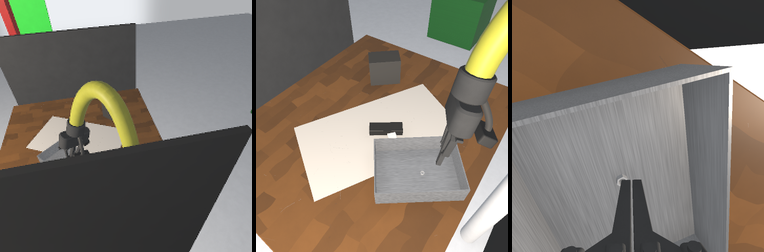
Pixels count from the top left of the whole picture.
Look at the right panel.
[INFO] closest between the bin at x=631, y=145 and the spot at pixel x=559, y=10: The spot at pixel x=559, y=10.
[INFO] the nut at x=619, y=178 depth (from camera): 0.16 metres.
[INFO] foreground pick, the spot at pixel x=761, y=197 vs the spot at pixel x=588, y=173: The spot at pixel x=588, y=173.
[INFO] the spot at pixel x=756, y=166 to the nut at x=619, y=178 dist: 0.18 metres.
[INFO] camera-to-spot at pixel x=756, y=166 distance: 0.23 metres.
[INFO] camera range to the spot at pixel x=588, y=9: 0.12 metres.
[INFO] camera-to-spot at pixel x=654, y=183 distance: 0.18 metres.
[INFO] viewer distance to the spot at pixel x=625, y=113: 0.15 metres.
